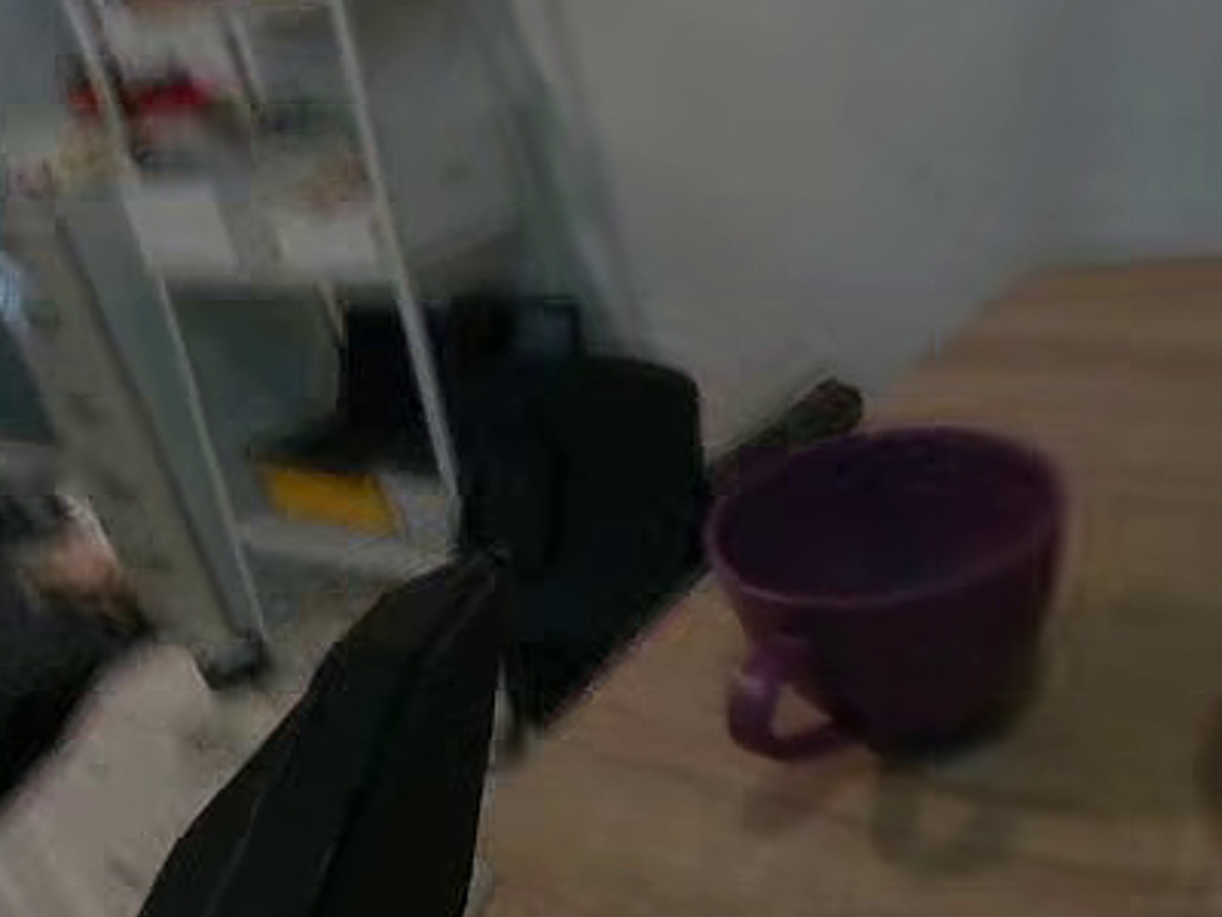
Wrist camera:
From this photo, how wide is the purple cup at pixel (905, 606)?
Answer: approximately 7.5 cm
